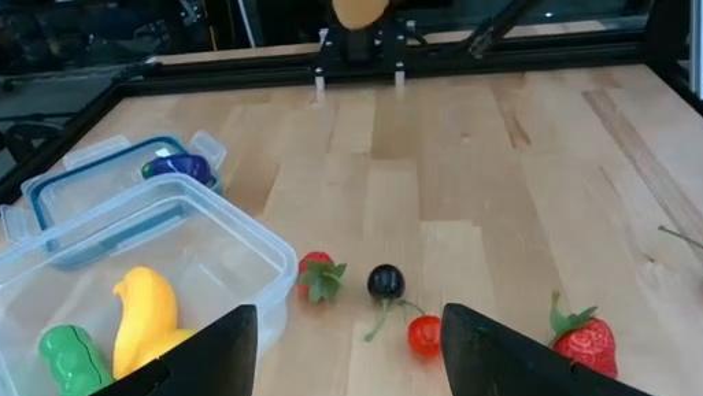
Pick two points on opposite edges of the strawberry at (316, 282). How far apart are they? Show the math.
Actual size ≈ 3.6 cm
Opposite edges: (311, 302), (325, 253)
Size in pixels = √((325 - 311)² + (302 - 253)²) = 51 px
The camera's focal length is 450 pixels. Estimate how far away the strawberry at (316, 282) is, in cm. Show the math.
Distance from the camera = focal length · actual size / size in pixels = 450 · 3.6 / 51 = 31.8 cm
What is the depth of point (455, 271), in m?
0.32
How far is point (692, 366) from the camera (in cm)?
24.8
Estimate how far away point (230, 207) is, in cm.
30.2
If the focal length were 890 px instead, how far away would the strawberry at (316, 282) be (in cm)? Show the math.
Distance from the camera = focal length · actual size / size in pixels = 890 · 3.6 / 51 = 62.8 cm
